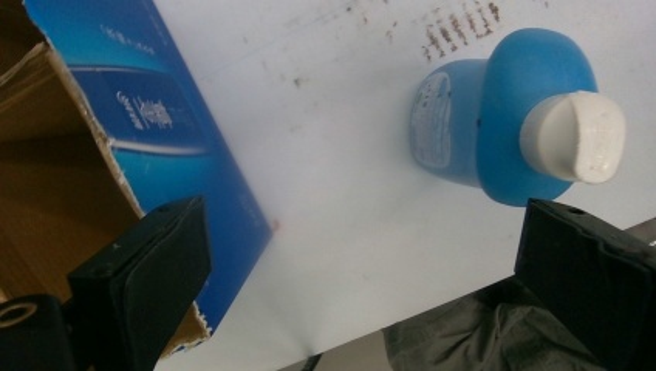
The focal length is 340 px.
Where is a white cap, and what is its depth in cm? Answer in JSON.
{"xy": [573, 135], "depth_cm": 11.7}
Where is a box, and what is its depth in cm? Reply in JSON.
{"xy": [115, 147], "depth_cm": 15.6}
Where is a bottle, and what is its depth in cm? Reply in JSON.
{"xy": [517, 130], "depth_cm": 14.0}
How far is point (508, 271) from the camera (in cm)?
33.3
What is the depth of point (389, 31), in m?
0.293
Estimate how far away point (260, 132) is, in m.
0.311
